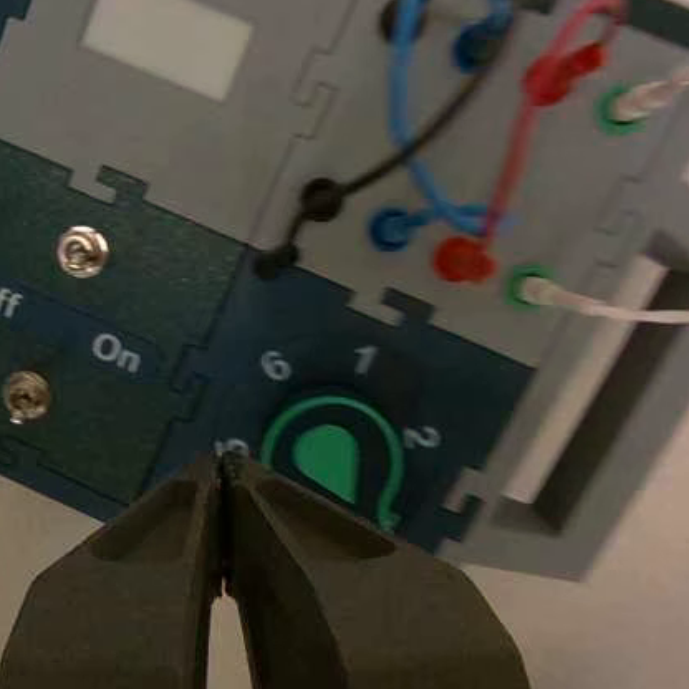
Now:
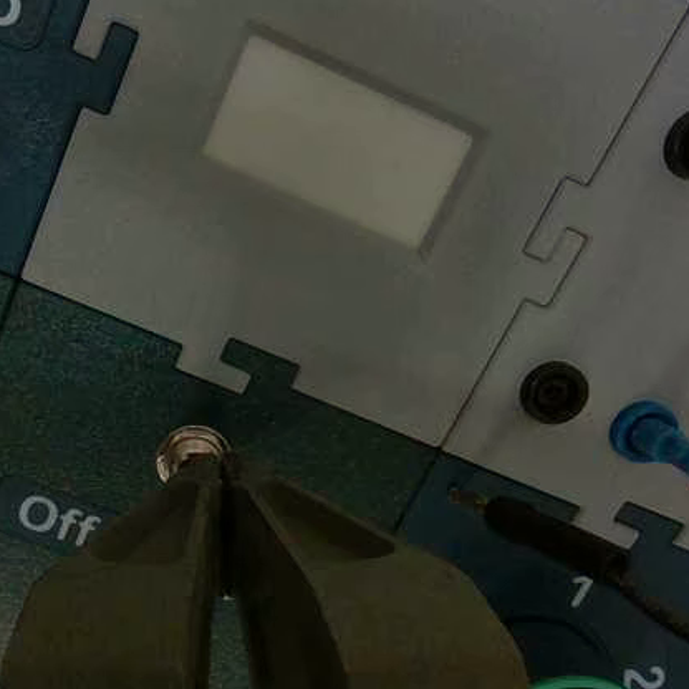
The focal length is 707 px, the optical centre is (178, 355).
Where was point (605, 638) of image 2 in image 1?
[386, 401]
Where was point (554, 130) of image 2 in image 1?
[303, 17]
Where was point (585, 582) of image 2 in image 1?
[365, 352]
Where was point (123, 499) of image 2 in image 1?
[37, 281]
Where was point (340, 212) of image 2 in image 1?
[168, 78]
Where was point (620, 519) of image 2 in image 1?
[385, 301]
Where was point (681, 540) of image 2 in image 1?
[434, 320]
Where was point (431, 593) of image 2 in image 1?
on the gripper
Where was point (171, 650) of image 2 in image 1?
on the gripper
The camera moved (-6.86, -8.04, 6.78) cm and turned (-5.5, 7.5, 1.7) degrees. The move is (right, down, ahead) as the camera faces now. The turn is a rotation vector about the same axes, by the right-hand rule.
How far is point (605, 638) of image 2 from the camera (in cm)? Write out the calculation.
Same point in image 1: (386, 401)
Lens distortion: small
Without the rotation = (386, 401) rotated by (5.5, -7.5, -1.7) degrees = (289, 328)
Parallax in x = 289 - 605 = -316 px
Pixels from centre = 289 - 178 = 111 px
Depth = (focal length * move right - pixels from centre * move ahead) / parallax = (707 * (-6.86) - 111 * 6.78) / (-316) = (-4850.02 - 752.58) / (-316) = -5602.6 / (-316) = 17.7 cm
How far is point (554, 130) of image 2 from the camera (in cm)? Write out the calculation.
Same point in image 1: (303, 17)
Lens distortion: small
Without the rotation = (303, 17) rotated by (5.5, -7.5, -1.7) degrees = (202, -68)
Parallax in x = 202 - 554 = -352 px
Pixels from centre = 202 - 178 = 24 px
Depth = (focal length * move right - pixels from centre * move ahead) / parallax = (707 * (-6.86) - 24 * 6.78) / (-352) = (-4850.02 - 162.72) / (-352) = -5012.74 / (-352) = 14.2 cm
